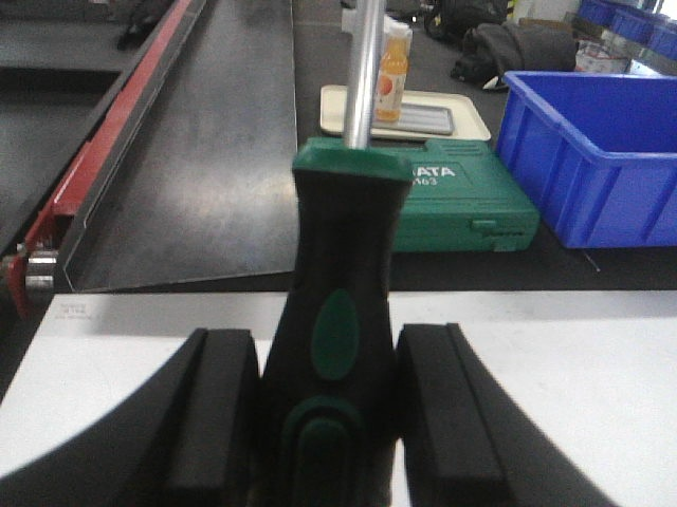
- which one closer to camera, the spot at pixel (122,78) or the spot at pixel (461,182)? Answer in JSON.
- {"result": "spot at pixel (461,182)"}
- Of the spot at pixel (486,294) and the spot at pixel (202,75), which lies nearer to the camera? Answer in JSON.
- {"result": "spot at pixel (486,294)"}
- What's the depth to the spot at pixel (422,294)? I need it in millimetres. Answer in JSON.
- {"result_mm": 789}
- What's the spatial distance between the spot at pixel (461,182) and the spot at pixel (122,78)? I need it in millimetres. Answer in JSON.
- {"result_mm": 949}
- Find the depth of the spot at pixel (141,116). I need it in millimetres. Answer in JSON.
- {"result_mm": 1023}
